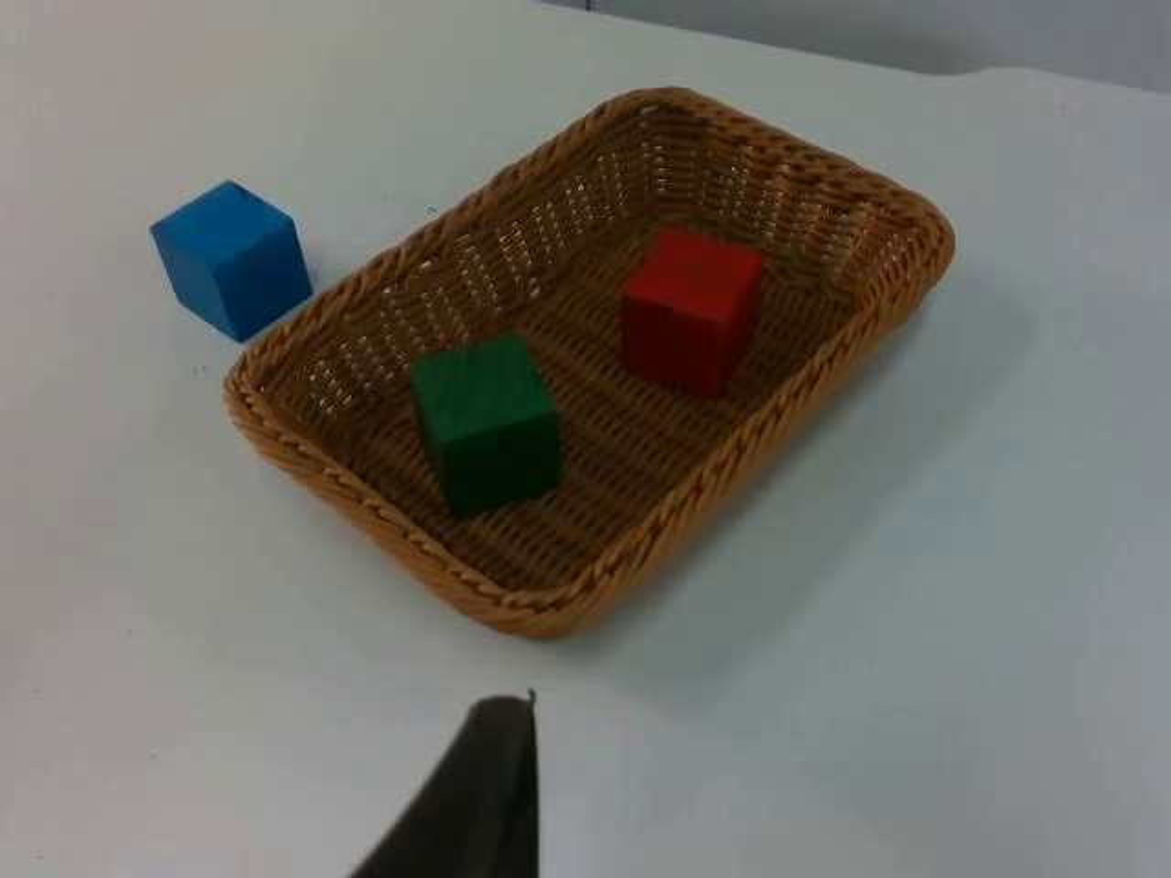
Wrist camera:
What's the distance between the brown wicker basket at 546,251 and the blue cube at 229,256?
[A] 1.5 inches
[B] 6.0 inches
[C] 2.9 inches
B
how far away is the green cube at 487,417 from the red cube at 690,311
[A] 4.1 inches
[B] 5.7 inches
A
